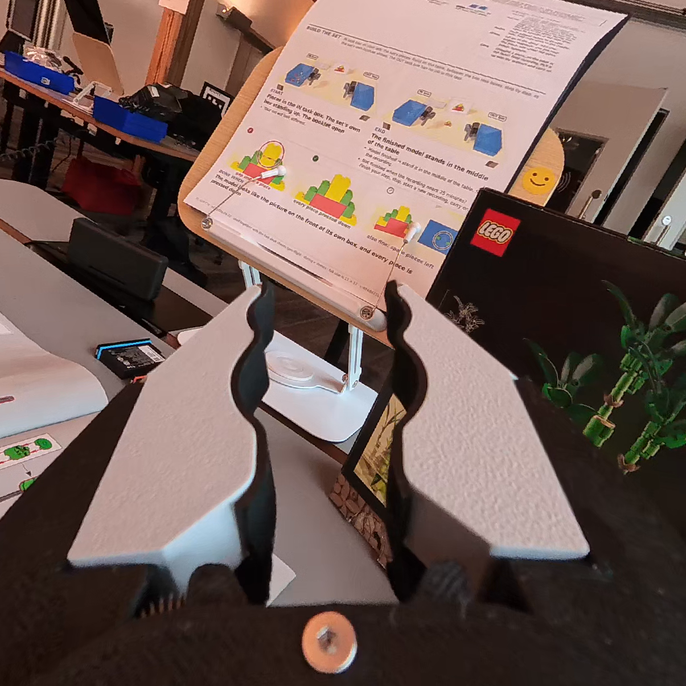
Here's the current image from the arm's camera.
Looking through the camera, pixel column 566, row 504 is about 0.07 meters away.
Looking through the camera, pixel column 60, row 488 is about 0.07 meters away.
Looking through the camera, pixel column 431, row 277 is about 0.39 meters away.
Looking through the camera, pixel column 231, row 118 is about 0.48 meters away.
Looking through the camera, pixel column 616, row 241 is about 0.25 meters away.
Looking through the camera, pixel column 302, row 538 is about 0.33 meters away.
